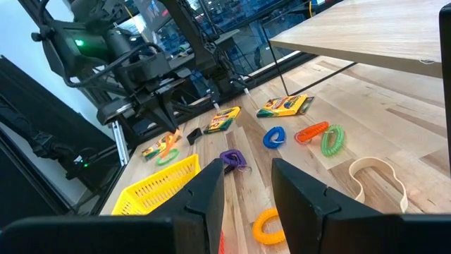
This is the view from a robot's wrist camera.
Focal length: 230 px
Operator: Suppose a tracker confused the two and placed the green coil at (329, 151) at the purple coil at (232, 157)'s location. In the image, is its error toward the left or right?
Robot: left
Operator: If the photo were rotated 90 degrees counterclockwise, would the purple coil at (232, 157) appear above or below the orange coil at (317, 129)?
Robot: below
